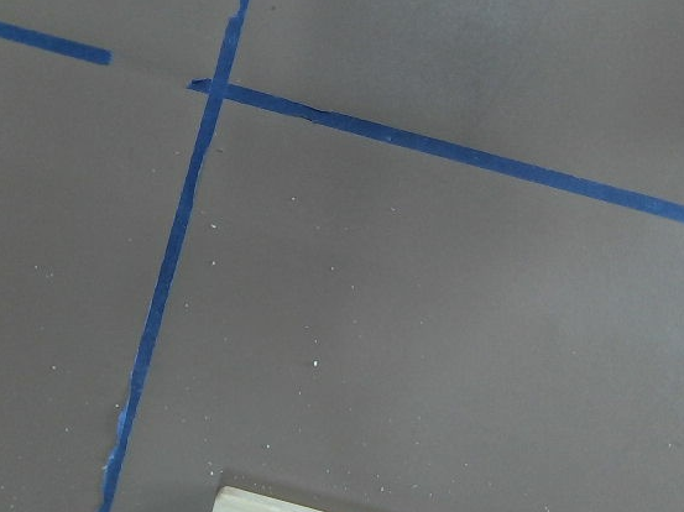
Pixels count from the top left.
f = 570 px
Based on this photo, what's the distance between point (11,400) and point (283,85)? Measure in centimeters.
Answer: 27 centimeters
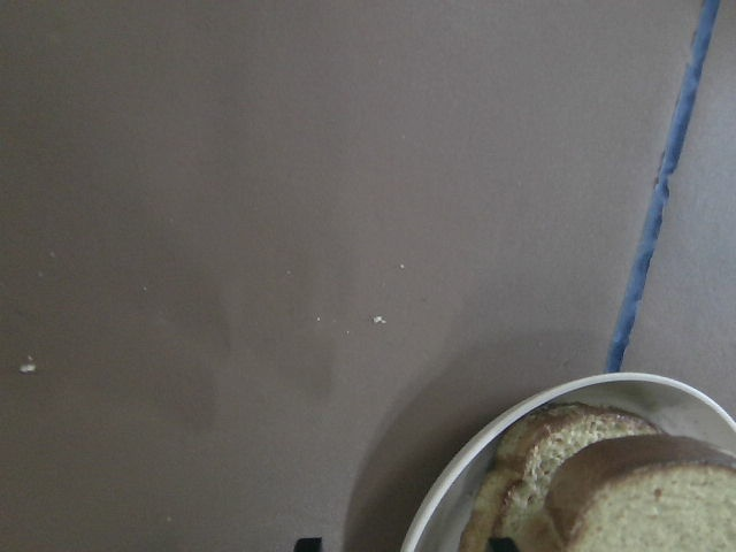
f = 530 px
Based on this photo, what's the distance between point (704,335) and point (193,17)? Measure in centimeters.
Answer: 28 centimeters
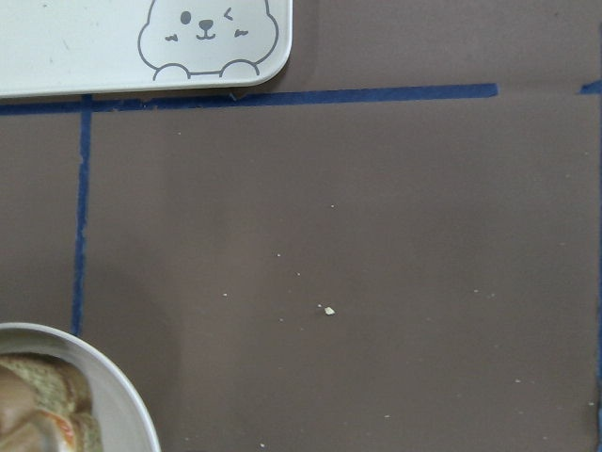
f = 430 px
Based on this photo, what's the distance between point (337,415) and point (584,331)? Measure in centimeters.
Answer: 19 centimeters
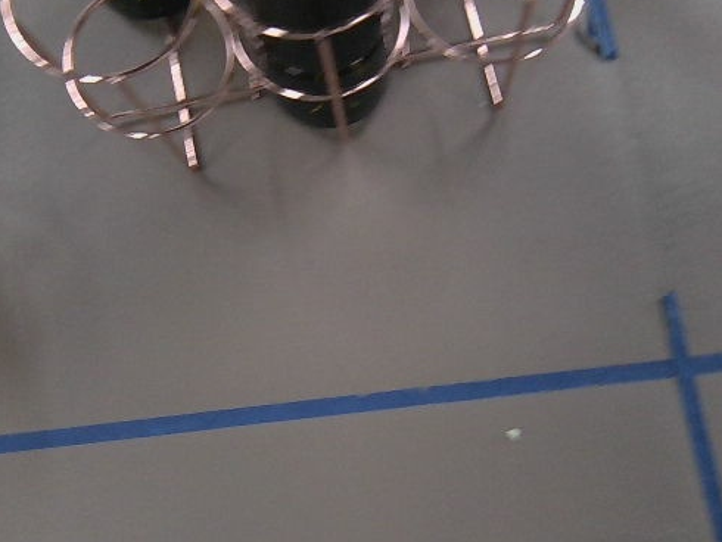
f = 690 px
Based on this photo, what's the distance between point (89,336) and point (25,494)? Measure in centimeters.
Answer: 9 centimeters
